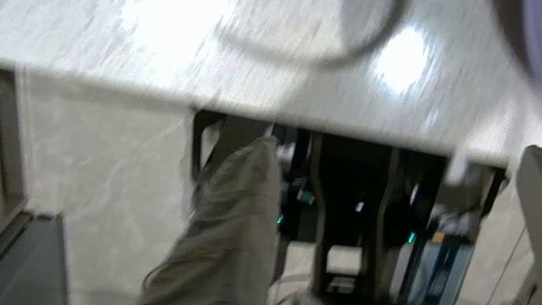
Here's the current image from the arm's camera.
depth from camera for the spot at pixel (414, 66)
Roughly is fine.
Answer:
234 mm
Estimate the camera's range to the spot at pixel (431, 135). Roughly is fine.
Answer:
250 mm
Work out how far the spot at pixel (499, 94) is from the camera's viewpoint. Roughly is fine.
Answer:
237 mm
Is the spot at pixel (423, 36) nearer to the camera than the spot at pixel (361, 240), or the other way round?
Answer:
the spot at pixel (423, 36)
